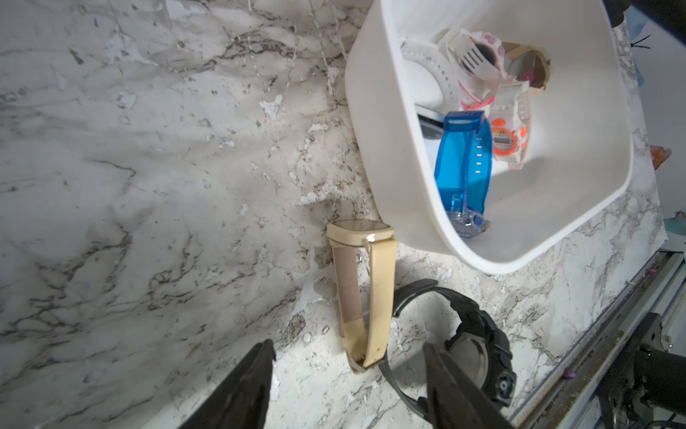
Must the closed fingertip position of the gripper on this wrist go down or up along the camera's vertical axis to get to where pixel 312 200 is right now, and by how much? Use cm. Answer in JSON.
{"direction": "up", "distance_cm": 6.1}

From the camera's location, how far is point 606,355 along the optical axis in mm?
296

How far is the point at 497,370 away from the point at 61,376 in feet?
0.676

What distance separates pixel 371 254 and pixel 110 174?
0.122 metres

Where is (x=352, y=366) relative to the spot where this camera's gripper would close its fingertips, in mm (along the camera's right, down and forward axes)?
(3, 27, 39)

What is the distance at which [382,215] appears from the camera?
0.499 feet

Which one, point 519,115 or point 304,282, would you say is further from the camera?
point 519,115

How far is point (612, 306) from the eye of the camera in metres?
0.318

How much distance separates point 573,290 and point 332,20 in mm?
356

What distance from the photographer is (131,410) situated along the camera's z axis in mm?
105

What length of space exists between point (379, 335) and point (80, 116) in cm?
16.6

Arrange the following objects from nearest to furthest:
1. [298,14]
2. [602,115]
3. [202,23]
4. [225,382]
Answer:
[225,382] → [202,23] → [298,14] → [602,115]

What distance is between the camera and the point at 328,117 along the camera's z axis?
0.505 feet

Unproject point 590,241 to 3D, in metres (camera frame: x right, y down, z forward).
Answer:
(0.308, 0.027, 0.303)

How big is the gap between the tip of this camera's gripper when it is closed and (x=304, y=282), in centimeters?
5.4

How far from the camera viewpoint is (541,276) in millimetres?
249

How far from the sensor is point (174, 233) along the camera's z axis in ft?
0.379

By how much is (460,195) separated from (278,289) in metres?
0.118

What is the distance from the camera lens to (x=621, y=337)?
1.035ft

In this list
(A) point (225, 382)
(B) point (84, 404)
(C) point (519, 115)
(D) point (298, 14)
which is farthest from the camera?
(C) point (519, 115)

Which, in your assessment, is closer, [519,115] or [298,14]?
[298,14]

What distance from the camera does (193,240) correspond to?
0.118 m

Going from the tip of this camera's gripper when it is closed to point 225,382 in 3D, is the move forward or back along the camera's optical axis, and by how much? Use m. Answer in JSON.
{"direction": "back", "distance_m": 0.022}

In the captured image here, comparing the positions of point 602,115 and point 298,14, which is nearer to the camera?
point 298,14

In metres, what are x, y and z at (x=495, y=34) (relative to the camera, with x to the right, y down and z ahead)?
(0.128, -0.148, 0.206)

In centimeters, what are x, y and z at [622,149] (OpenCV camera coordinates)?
(23.7, -5.6, 20.6)

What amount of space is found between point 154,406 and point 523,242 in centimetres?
20.4
